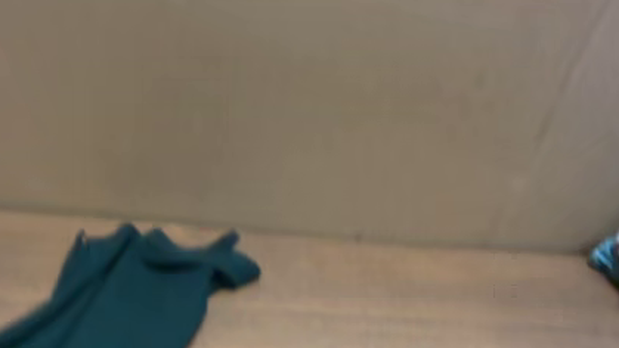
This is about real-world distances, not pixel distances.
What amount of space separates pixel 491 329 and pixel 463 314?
0.030 metres

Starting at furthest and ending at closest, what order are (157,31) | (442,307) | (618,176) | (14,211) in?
(618,176), (14,211), (442,307), (157,31)

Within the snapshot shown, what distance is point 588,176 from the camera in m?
0.647

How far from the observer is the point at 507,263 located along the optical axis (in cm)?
65.5

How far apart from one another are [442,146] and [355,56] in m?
0.158

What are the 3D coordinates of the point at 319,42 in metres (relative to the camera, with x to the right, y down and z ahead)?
(0.009, -0.137, 0.518)

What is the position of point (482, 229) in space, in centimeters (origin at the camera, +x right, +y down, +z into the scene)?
(22.7, 7.5, 66.8)

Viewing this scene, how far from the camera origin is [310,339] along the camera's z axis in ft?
1.470

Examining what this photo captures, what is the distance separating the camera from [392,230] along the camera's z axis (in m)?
0.651

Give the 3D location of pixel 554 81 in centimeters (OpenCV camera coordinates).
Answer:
(26.9, -10.1, 57.6)

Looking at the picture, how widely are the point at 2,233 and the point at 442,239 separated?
0.559m

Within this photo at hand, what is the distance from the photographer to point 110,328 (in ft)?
1.306

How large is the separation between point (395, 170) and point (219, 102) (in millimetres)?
229

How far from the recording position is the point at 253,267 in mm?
513

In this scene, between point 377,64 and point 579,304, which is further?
point 579,304

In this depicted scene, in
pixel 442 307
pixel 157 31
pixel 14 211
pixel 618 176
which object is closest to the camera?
pixel 157 31

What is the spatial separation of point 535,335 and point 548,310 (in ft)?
0.204

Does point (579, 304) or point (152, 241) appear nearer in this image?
point (152, 241)

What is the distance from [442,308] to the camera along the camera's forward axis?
0.533m

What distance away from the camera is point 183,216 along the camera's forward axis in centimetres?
60.4

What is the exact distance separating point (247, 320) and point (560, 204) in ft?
1.470

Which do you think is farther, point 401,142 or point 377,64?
point 401,142

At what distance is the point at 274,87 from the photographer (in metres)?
0.536
